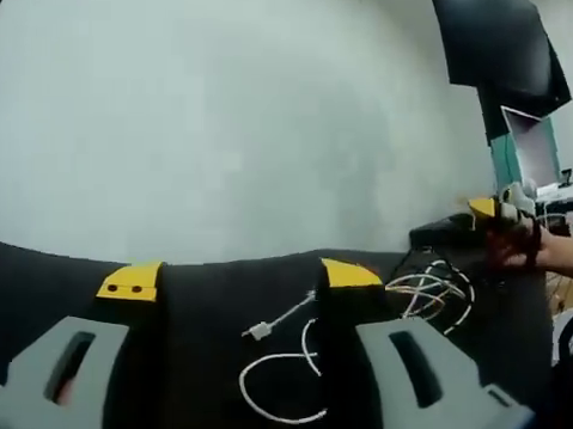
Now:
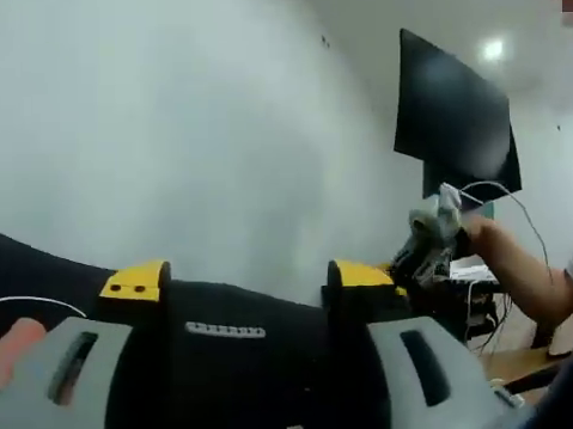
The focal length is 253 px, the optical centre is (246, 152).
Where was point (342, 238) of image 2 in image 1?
[418, 180]
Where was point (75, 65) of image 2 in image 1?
[127, 85]
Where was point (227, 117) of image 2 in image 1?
[285, 90]
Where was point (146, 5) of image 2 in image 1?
[172, 9]
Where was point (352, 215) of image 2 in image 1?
[422, 156]
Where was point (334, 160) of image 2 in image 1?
[393, 105]
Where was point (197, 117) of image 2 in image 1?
[258, 98]
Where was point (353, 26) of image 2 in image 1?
out of view
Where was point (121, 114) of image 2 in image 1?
[186, 115]
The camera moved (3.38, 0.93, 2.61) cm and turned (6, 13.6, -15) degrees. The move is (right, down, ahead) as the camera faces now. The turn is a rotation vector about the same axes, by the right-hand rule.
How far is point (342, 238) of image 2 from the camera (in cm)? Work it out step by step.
Match in image 1: (418, 180)
Lens distortion: too large to triangulate
Estimated depth: about 144.7 cm
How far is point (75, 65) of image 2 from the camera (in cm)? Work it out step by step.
Match in image 1: (127, 85)
Lens distortion: too large to triangulate
Estimated depth: about 51.0 cm
